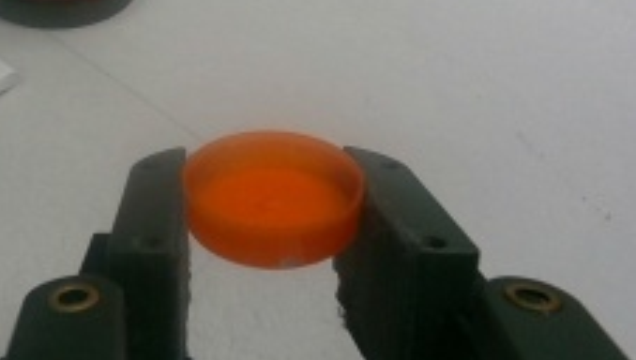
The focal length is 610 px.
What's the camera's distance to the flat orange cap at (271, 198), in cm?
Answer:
9.7
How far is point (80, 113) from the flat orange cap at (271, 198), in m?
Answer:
0.129
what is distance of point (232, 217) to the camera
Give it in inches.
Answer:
3.6
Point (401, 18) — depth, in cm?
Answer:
27.6
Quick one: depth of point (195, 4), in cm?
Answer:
25.6
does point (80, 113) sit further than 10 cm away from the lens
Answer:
Yes
